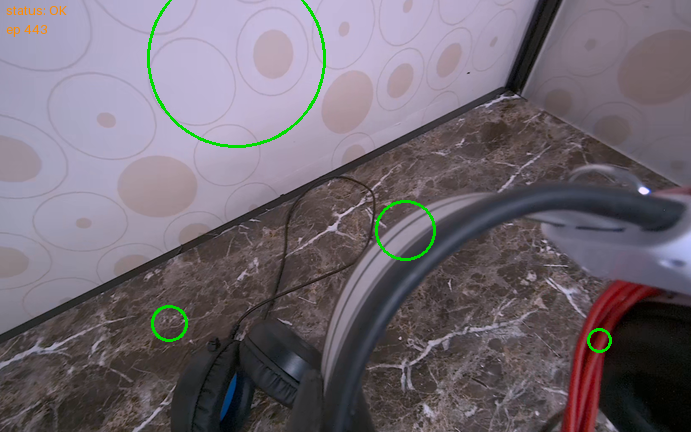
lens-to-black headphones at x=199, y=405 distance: 24.8 cm
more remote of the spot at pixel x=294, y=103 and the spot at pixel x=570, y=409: the spot at pixel x=294, y=103
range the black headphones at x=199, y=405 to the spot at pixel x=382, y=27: 51.4 cm
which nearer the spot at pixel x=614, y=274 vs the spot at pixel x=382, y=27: the spot at pixel x=614, y=274
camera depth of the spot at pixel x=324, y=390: 7.1 cm
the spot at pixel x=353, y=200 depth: 50.0 cm
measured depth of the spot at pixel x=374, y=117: 55.8 cm
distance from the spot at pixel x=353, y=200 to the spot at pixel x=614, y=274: 41.1 cm
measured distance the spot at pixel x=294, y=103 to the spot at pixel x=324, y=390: 44.0 cm
